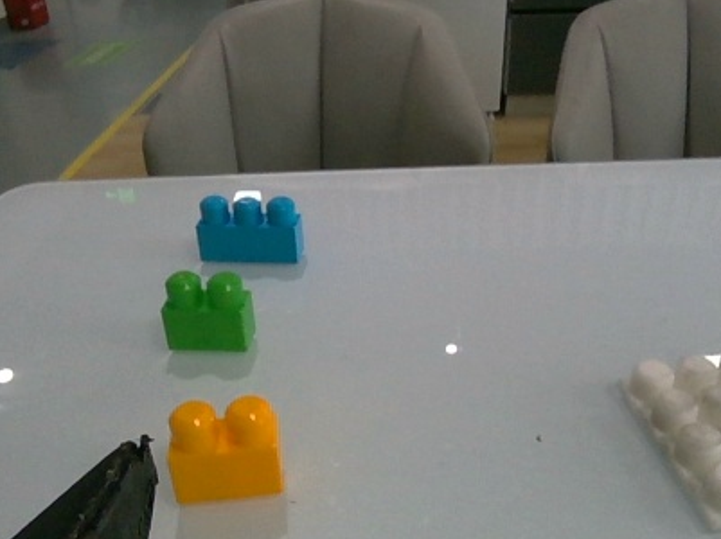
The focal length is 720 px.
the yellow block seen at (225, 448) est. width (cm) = 6.4
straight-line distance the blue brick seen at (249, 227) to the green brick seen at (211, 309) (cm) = 14.4
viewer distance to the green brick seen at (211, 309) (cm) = 53.4
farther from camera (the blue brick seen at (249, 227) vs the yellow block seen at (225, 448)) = blue brick
